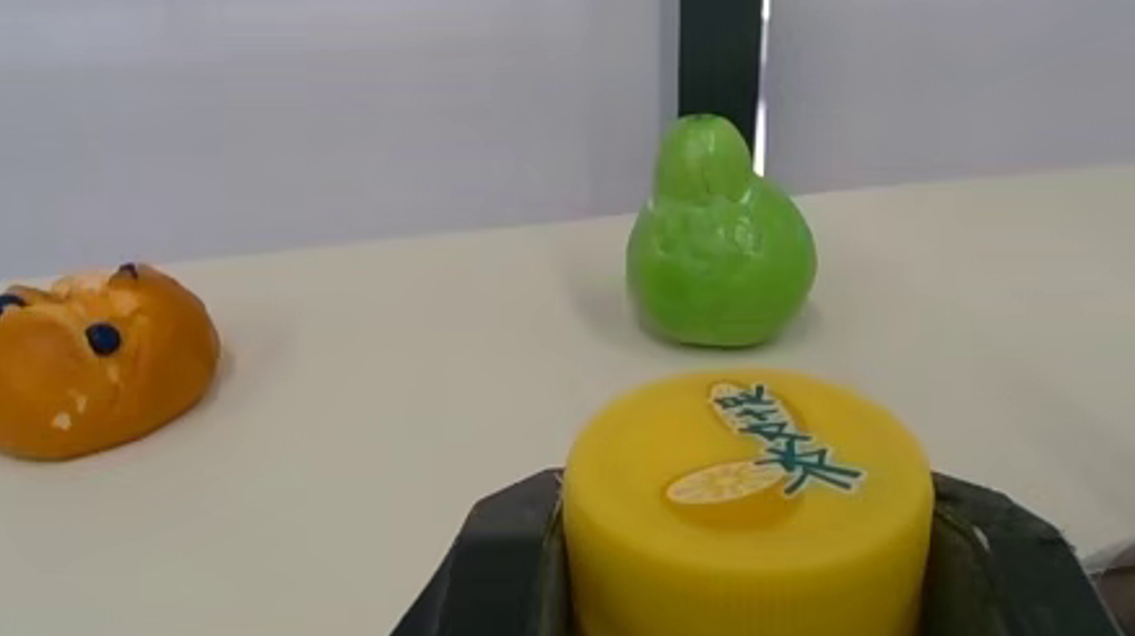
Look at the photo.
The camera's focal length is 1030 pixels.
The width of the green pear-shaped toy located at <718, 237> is 71 mm.
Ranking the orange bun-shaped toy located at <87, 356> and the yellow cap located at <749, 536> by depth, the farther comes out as the orange bun-shaped toy.
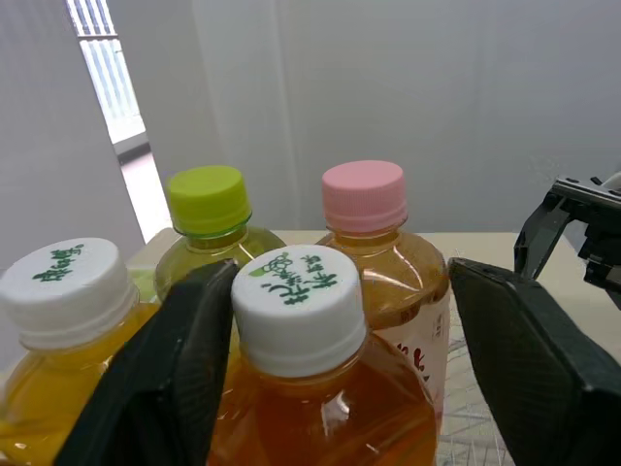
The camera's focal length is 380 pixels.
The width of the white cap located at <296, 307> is 29 mm.
